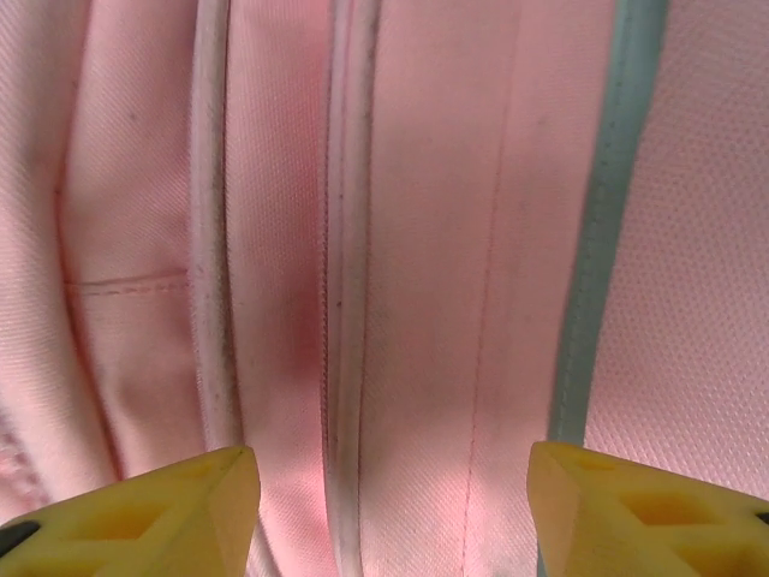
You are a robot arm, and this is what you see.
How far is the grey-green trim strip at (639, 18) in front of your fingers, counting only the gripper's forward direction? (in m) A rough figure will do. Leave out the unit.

0.03

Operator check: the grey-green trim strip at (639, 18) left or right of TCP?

right

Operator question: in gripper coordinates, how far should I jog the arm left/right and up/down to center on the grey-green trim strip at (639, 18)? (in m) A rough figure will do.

0.04 to the right / 0.08 up

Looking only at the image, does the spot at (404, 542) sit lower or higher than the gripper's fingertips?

lower

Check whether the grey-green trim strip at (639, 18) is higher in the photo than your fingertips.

yes

